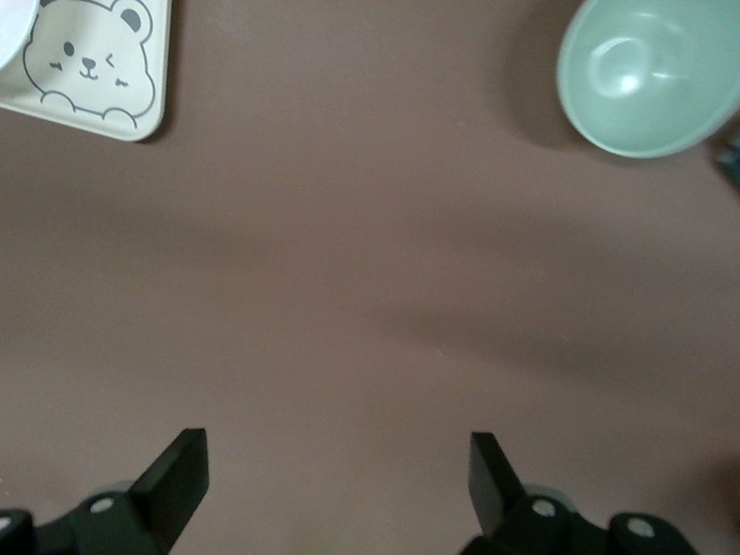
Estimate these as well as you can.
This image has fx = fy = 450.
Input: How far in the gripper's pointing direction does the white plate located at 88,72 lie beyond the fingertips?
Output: Something like 23.7 cm.
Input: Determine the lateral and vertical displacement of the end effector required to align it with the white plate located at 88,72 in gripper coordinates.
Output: Move 22.7 cm to the left and 20.9 cm up.
